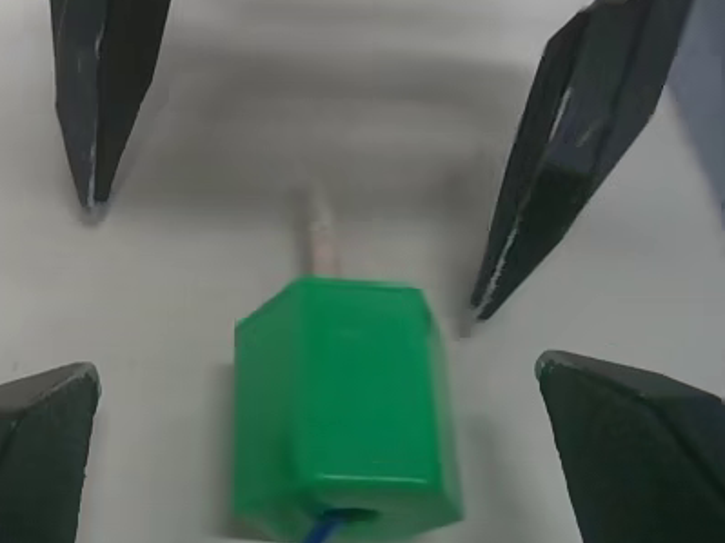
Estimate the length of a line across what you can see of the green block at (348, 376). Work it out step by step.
True span ≈ 3.6 cm
Edges: (347, 540), (350, 280)
Span in pixels = sqrt((350 - 347)^2 + (540 - 280)^2) = 260 px
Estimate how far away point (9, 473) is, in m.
0.069
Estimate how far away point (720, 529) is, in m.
0.062
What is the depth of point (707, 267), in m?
0.139
